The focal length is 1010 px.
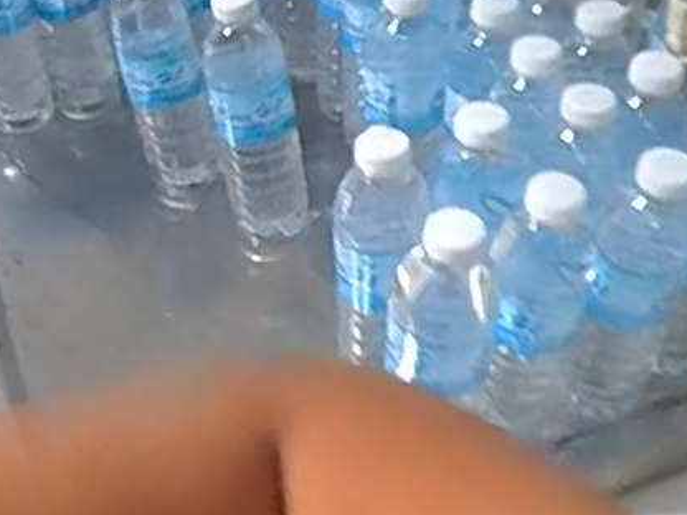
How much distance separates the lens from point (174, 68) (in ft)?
2.633

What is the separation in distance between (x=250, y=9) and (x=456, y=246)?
27.4cm

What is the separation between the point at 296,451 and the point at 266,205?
1.960ft

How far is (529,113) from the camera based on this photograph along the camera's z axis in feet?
2.193

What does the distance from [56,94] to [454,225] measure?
0.554 metres

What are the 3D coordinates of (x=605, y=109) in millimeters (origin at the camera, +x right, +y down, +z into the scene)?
(151, -85, 591)

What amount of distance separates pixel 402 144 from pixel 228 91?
0.674ft

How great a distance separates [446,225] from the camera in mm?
514

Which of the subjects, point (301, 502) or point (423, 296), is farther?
point (423, 296)

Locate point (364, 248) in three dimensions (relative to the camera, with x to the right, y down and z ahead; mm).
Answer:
(12, -5, 593)

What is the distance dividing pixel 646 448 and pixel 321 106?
0.474 m

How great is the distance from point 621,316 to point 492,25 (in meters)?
0.227

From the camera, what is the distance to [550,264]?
0.575m

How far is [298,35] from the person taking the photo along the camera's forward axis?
0.968m

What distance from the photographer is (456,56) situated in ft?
2.423

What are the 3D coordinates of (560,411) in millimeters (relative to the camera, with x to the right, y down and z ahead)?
(141, 101, 657)

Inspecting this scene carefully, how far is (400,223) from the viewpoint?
60.5cm

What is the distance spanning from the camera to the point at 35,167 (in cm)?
99.3

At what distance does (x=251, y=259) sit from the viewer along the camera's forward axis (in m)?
0.832
